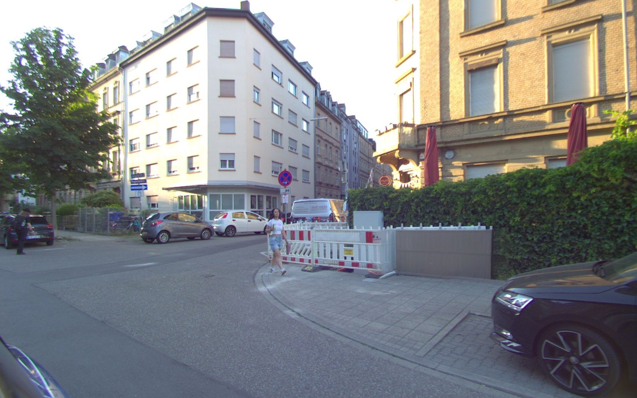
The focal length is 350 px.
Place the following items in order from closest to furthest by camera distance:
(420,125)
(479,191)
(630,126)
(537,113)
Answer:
(479,191)
(630,126)
(537,113)
(420,125)

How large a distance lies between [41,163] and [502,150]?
20515 millimetres

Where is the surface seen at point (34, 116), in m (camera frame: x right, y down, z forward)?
(-13.35, -3.78, 16.40)

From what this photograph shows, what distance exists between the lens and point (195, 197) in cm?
2736

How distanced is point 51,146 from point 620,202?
21501 millimetres

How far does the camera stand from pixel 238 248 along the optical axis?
14230 millimetres

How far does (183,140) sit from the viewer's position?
1134 inches

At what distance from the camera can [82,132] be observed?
1939cm

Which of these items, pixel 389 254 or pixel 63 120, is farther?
pixel 63 120

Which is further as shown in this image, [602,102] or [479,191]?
[602,102]

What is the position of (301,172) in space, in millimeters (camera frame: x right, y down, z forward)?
(-1846, -2771, 37827)

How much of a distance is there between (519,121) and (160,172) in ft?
92.8

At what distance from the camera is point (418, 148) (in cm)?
1562

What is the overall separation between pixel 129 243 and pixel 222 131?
1192 centimetres

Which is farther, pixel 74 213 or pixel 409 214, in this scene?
pixel 74 213

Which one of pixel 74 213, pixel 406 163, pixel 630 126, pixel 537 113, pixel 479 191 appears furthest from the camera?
pixel 74 213

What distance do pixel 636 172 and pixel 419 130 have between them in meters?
10.3

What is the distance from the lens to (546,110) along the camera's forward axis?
1285 cm

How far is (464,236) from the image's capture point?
7.35 metres

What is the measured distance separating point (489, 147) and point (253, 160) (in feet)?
60.9

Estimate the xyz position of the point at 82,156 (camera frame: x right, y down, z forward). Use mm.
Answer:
(-11620, -2026, 17172)

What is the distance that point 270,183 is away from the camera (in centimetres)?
3066

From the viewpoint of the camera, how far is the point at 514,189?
7184 millimetres
